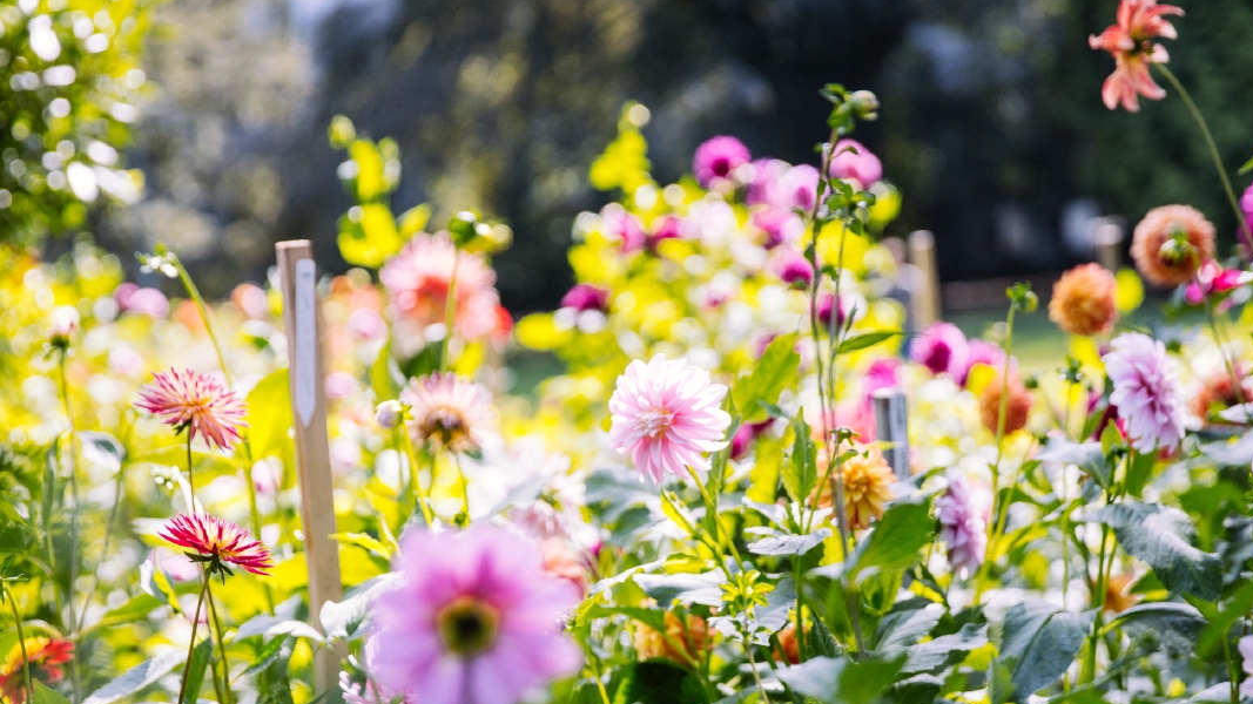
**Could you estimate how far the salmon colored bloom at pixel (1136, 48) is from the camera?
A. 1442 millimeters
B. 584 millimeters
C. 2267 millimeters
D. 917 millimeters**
A.

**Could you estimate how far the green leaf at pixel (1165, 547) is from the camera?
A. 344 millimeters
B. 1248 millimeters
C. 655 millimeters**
B.

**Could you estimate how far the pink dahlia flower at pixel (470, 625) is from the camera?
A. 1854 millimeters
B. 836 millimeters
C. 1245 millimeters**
B.

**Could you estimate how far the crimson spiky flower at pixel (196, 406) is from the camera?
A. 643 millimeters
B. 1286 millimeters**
B.

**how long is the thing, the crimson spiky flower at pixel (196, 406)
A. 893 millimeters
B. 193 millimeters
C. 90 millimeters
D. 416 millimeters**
C.

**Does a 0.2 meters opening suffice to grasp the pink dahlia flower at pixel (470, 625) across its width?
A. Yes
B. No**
A.

